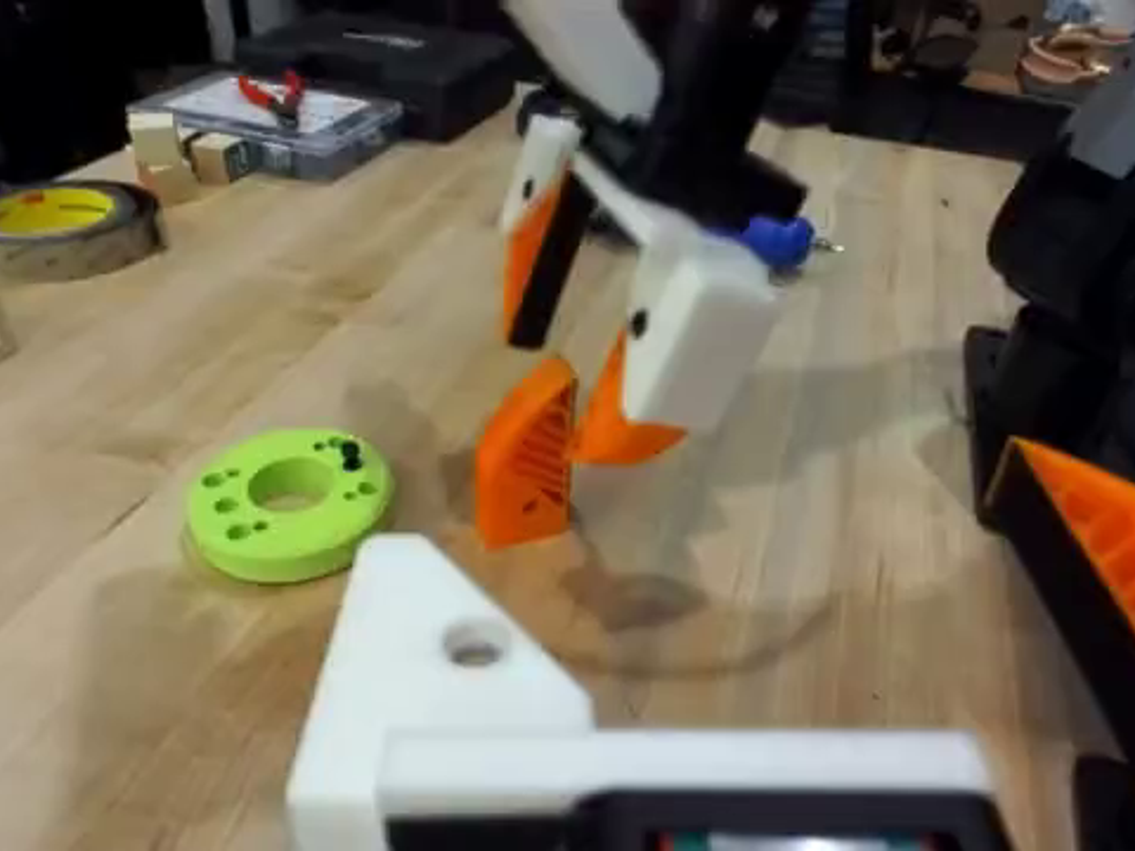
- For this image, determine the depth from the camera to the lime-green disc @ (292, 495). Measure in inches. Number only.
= 16.0
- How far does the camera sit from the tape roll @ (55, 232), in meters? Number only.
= 0.541
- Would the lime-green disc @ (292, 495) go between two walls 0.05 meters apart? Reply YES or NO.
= NO.
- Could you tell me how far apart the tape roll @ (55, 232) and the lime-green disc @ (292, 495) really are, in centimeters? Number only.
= 28.5
